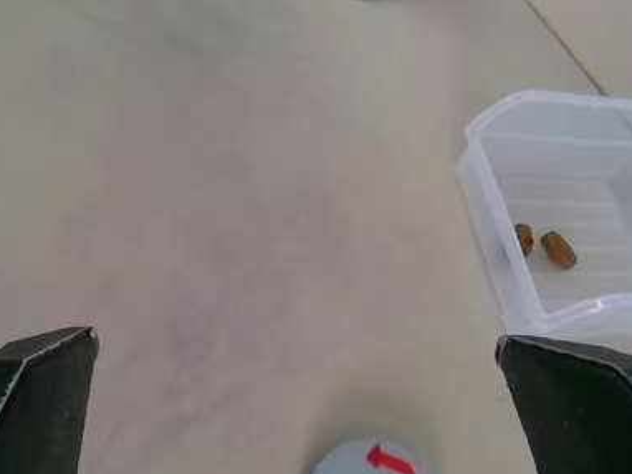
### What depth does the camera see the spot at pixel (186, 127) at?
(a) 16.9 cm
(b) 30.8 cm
b

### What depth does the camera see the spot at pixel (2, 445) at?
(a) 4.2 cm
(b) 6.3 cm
b

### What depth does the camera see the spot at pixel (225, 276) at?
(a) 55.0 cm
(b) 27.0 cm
b

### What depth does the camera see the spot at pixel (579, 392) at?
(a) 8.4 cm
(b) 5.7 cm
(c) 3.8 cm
a

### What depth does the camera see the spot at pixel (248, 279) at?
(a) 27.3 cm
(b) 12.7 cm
a

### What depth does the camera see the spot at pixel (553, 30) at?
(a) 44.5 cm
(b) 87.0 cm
a

